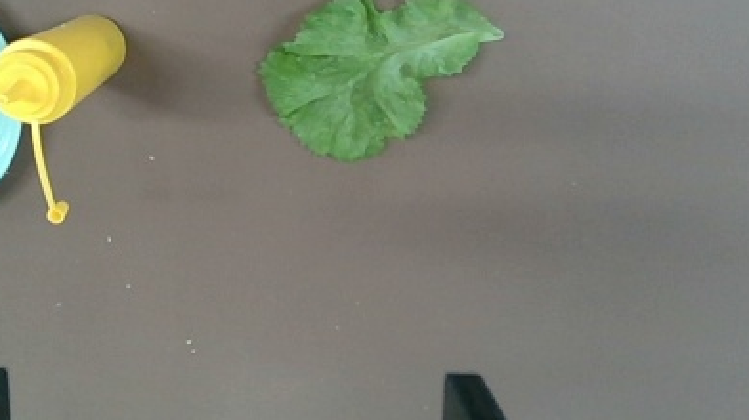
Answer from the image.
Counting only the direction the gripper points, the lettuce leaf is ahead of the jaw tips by 377 millimeters.
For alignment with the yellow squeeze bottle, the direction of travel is left.
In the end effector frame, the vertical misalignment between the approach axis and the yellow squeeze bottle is 60 millimeters up.
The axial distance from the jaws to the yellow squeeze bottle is 233 millimeters.
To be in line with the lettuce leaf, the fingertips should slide 58 millimeters right.
